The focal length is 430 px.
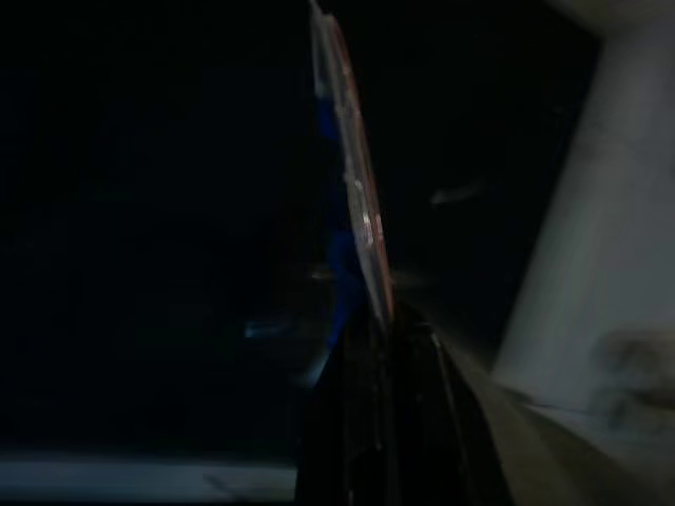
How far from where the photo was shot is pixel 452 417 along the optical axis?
0.071 meters

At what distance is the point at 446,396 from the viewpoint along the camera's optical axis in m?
0.074

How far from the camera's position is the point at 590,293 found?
94.2 cm

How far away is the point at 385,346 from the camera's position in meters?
0.085

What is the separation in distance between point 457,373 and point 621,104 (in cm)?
109.6

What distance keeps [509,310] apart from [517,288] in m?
0.048

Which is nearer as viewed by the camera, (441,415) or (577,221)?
(441,415)

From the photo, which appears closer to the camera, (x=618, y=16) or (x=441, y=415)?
(x=441, y=415)

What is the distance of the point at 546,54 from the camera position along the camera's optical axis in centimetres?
85.9

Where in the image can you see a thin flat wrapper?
(352, 199)

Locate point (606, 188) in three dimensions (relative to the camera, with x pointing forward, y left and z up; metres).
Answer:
(0.932, -0.580, 0.140)

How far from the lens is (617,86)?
3.039 ft

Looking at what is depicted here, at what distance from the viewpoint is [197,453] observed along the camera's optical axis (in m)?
0.793

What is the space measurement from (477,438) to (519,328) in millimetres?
893

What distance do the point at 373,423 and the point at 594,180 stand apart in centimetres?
102.0

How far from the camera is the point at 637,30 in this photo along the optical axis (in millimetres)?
916

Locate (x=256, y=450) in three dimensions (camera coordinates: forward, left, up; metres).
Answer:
(0.824, 0.163, -0.382)
